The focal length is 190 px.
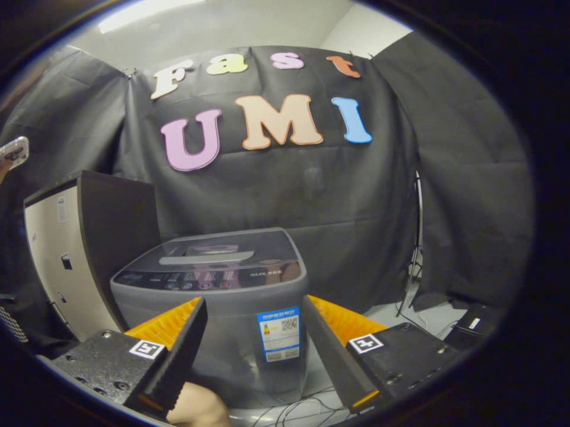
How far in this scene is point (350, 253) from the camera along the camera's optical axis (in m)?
0.826

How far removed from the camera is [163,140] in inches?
28.41

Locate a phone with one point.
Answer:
(5, 156)

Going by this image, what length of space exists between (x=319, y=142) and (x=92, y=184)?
2.617 feet

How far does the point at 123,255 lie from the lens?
30.0 centimetres

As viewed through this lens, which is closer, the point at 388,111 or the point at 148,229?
the point at 148,229

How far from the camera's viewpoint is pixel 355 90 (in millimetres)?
789

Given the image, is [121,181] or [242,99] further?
[242,99]

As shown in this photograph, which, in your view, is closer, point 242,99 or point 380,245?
point 242,99

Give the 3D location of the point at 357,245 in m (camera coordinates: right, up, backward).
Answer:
(0.329, -0.159, -0.827)

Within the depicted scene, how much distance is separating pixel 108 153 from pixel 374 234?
1391 mm

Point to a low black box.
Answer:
(471, 324)

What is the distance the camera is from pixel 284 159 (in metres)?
0.761

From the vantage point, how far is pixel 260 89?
0.737 metres

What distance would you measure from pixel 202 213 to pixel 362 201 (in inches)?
27.08

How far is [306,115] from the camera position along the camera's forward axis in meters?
0.750

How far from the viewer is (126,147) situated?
0.693 m

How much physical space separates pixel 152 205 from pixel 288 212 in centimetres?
50.4

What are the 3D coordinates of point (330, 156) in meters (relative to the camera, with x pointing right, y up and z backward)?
(0.201, 0.280, -0.788)
